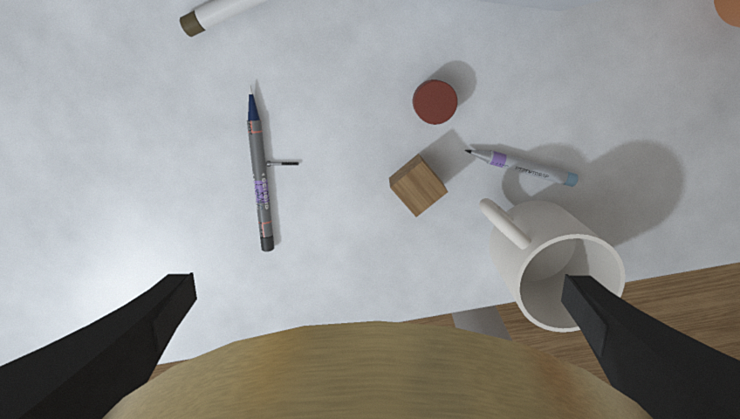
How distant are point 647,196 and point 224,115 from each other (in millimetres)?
347

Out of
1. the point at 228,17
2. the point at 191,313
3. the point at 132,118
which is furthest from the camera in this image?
the point at 191,313

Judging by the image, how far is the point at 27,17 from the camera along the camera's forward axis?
342 millimetres

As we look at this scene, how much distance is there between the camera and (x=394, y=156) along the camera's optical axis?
1.219 ft

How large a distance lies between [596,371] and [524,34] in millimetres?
1230

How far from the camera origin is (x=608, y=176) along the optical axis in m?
0.375

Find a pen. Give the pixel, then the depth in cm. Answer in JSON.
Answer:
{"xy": [259, 175], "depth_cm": 36.6}

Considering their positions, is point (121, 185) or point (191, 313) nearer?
point (121, 185)

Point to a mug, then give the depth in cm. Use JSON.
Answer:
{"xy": [550, 261], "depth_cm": 39.4}

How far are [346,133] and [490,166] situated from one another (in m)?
0.118

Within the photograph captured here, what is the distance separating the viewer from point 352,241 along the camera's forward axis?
1.293 feet

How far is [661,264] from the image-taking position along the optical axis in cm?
39.8

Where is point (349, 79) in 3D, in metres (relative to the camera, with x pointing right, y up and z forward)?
(-0.016, 0.099, 0.354)

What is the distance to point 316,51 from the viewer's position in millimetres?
348

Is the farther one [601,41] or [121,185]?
[121,185]

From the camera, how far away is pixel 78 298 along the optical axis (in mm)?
413

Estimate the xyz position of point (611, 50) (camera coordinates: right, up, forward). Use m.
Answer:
(0.180, 0.119, 0.345)

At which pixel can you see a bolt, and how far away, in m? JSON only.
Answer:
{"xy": [281, 163], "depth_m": 0.370}

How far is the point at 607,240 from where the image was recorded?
392 millimetres

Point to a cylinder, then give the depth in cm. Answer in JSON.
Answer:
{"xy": [435, 101], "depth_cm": 33.8}

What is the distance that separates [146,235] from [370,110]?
0.217 m

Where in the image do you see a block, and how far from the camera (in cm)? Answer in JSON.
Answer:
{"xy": [417, 185], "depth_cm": 34.6}
